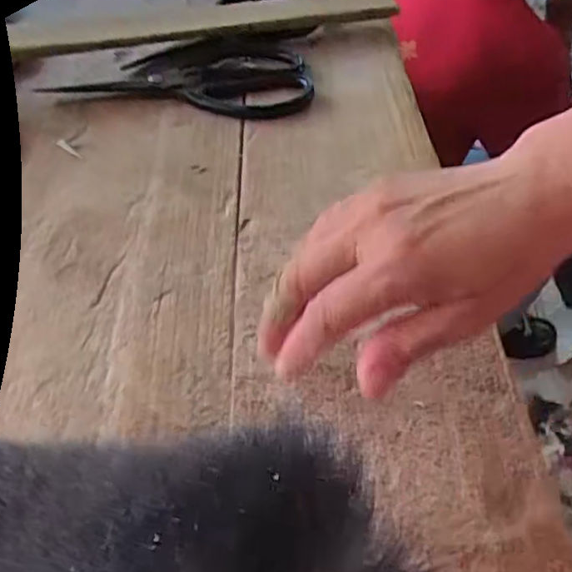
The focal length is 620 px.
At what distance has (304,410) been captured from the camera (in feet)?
1.021

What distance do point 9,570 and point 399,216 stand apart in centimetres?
19.3

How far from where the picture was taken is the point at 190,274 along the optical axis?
1.244 ft

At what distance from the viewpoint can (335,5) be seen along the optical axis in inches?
24.92

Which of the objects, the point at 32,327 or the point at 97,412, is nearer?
the point at 97,412

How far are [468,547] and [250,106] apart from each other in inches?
14.60

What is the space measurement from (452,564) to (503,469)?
55 mm

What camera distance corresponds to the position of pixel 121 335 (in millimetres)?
346

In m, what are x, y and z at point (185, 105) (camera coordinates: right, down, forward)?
(-0.082, -0.147, 0.506)

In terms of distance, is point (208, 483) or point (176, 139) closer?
point (208, 483)

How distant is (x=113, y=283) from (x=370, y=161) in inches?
8.01

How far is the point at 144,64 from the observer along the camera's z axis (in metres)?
0.555

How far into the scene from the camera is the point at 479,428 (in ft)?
1.010

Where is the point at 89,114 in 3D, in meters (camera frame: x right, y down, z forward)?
(-0.156, -0.136, 0.493)

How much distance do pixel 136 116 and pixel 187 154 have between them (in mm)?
67

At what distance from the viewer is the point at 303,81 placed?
51.6 centimetres

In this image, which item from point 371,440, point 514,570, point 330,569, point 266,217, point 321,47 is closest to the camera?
point 330,569

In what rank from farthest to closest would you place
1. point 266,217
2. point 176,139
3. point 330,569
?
point 176,139, point 266,217, point 330,569

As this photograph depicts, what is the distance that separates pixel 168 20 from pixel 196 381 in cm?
45.0

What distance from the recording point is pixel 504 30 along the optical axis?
37.84 inches

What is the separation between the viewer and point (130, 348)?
340 mm

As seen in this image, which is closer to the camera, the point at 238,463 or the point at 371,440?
the point at 238,463

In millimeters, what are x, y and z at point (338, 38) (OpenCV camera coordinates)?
(51, -242, 608)
